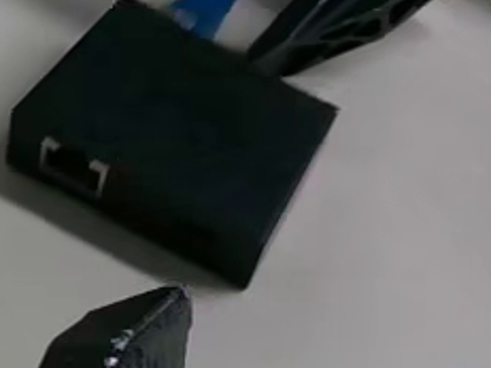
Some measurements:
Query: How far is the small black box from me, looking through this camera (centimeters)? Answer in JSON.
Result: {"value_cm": 16.9}
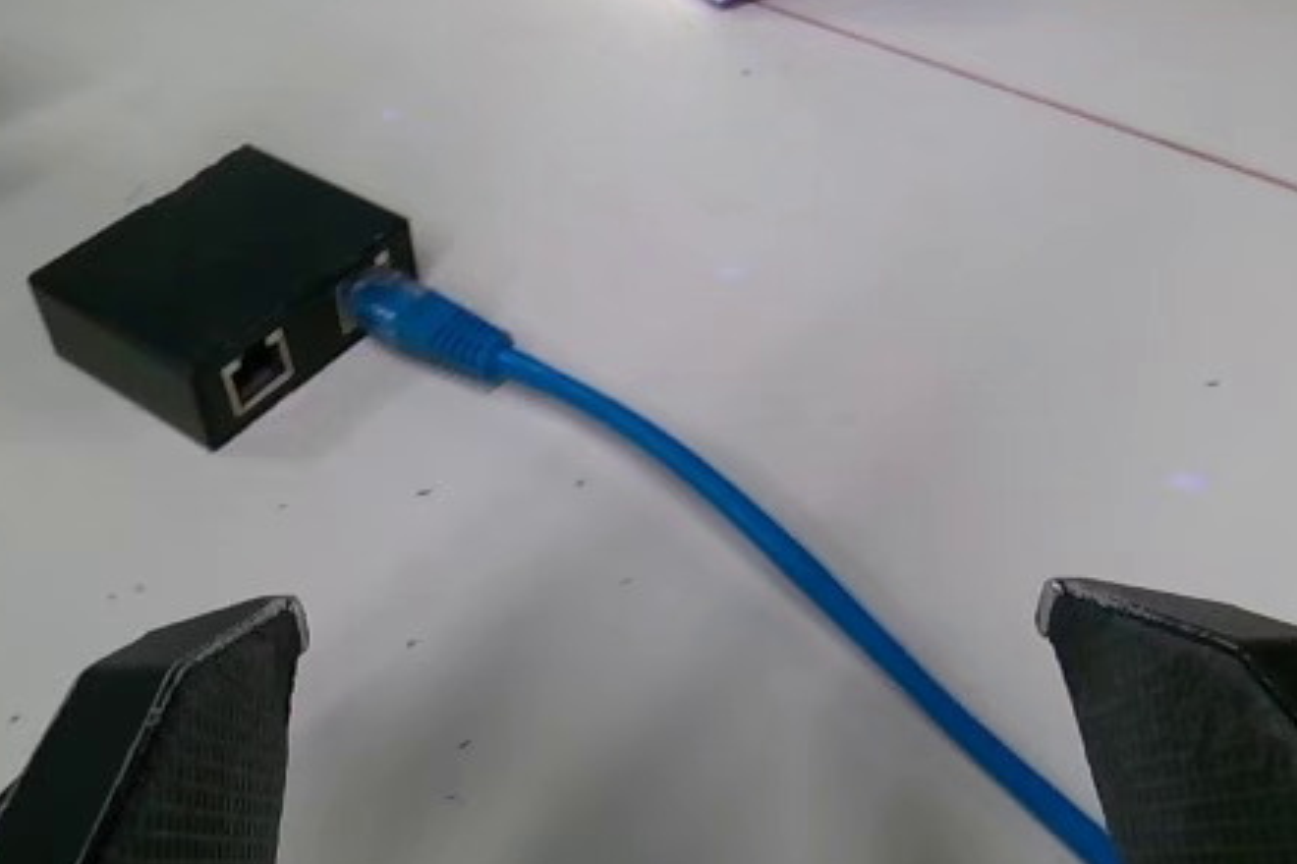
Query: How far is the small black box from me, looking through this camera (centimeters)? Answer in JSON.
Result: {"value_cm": 19.8}
